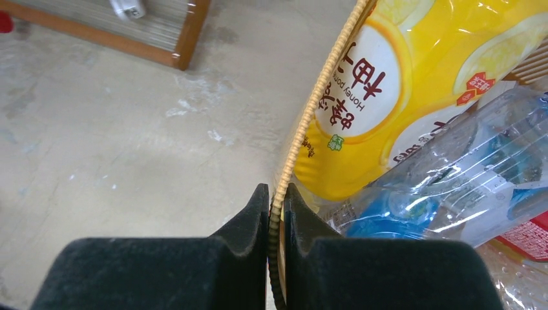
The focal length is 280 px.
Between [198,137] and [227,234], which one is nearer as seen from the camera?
[227,234]

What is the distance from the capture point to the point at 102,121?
1.471 ft

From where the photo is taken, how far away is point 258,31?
44.9cm

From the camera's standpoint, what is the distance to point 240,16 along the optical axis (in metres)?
0.45

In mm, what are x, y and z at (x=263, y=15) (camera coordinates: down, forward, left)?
(-231, 449, 24)

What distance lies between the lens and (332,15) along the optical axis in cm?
44.8

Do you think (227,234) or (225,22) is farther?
(225,22)

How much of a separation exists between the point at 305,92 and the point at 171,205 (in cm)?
27.9

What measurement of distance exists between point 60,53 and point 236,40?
0.960 feet

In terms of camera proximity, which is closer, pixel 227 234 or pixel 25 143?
pixel 227 234

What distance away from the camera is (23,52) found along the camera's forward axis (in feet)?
1.49

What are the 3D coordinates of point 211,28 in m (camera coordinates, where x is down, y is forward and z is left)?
(-0.212, 0.450, 0.109)

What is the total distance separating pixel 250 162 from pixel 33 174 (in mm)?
355

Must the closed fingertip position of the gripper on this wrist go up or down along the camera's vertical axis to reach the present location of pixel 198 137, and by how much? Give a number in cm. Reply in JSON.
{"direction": "up", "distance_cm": 5.0}

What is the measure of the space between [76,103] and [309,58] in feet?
1.26

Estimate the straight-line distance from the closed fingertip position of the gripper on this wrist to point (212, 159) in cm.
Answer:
31.2

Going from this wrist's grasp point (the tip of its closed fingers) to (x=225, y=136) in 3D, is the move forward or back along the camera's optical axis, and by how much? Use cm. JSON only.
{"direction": "forward", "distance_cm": 29.5}

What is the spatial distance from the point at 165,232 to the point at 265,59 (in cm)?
31.9

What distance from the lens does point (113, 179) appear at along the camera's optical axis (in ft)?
1.46

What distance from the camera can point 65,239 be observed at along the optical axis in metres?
0.44

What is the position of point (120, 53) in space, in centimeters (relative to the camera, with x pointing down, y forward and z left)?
(-17.1, 45.1, 25.9)

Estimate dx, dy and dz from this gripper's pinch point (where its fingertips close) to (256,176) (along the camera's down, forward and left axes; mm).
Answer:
(12, 292, 35)

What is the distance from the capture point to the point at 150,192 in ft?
1.46

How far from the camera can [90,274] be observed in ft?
0.10

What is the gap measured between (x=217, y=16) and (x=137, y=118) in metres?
0.21
